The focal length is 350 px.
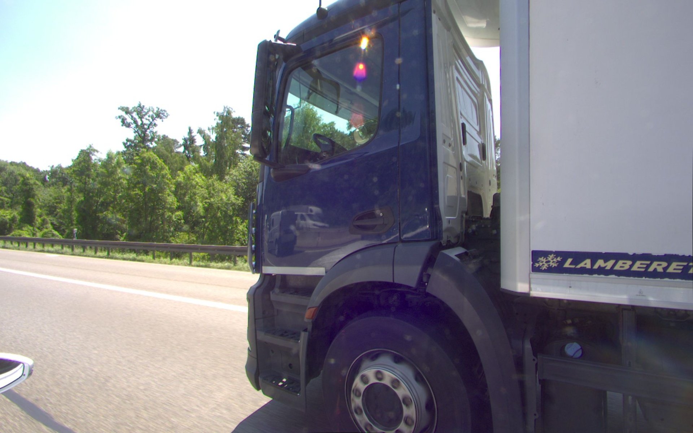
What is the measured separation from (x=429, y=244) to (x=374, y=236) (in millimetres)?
332

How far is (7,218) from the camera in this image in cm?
5035

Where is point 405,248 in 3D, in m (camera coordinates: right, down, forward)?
(0.34, 0.14, 2.07)

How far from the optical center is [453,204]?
1920 millimetres

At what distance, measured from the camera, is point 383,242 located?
83.0 inches

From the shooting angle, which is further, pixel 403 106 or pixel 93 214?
pixel 93 214

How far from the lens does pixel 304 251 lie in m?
2.42

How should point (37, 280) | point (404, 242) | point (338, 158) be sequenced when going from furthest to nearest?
point (37, 280)
point (338, 158)
point (404, 242)

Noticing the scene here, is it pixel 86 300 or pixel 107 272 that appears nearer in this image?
pixel 86 300

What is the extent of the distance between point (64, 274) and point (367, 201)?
507 inches

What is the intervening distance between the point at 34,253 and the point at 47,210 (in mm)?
50939

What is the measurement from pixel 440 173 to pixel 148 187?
40975 mm

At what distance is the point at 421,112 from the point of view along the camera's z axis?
1.96 metres

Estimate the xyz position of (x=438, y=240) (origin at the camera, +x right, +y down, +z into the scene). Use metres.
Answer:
(0.50, 0.09, 1.94)

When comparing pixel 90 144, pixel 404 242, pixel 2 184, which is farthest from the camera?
pixel 2 184

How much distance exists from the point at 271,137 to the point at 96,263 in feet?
51.1

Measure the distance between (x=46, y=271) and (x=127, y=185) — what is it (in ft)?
91.8

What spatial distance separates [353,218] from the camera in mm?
2235

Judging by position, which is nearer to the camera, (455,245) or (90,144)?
(455,245)

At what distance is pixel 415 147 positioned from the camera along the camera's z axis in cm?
200

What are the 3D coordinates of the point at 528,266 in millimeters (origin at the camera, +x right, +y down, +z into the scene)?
(1210, 278, 2362)

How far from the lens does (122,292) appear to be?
8016 mm

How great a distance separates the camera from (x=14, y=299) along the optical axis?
7.21 meters
